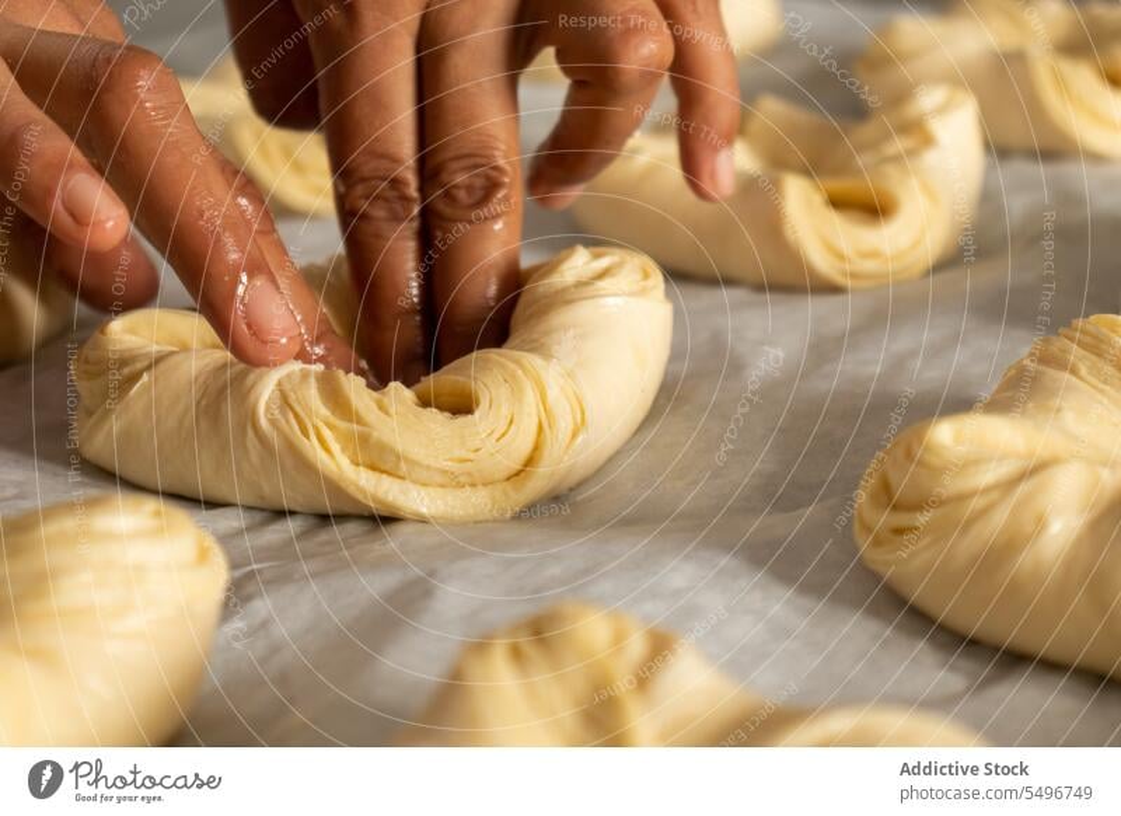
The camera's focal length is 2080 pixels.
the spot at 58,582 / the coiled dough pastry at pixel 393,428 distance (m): 0.07
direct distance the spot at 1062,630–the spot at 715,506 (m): 0.08
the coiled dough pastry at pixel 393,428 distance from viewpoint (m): 0.38
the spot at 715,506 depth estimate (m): 0.40
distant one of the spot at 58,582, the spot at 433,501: spot at 433,501
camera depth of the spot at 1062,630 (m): 0.35
